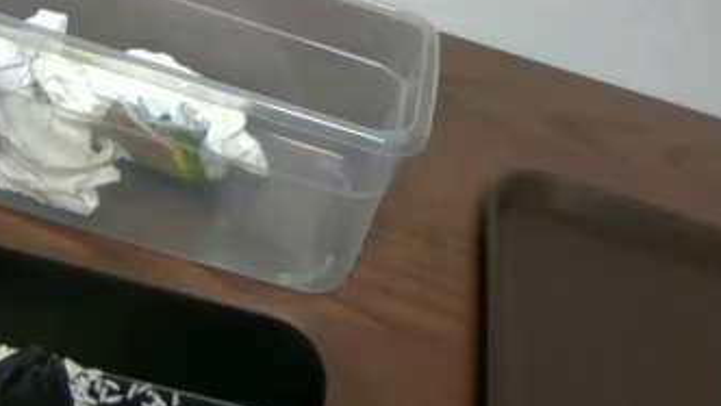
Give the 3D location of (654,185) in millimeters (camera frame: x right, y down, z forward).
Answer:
(212, -12, 498)

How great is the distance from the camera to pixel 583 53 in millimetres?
607

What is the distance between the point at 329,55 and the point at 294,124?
12.9 cm

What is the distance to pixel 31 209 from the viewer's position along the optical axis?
0.316 m

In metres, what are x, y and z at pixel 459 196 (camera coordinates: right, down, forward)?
(0.060, -0.004, 0.424)

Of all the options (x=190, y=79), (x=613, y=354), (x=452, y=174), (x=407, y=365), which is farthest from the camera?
(x=452, y=174)

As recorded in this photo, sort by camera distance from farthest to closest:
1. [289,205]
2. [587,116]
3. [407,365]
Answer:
[587,116], [407,365], [289,205]

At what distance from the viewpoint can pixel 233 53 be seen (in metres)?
0.393

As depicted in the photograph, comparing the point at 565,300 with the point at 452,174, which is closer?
the point at 565,300

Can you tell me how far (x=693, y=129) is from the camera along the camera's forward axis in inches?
23.38

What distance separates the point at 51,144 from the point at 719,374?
338 mm

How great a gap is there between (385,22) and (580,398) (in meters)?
0.205

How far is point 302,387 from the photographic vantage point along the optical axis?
26.0 cm

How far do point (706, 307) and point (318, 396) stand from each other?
0.268 m

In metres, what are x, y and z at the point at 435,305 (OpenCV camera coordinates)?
(0.037, 0.049, 0.348)

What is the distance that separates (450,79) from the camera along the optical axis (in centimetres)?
53.8

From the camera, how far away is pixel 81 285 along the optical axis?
25.7cm

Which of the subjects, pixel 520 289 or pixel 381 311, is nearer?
pixel 381 311

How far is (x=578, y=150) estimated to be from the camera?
50.7 centimetres

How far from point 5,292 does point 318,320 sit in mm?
125

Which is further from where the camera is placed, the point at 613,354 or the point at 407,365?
the point at 613,354

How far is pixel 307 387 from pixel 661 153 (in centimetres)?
39.3

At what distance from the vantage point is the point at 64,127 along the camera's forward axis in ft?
0.925
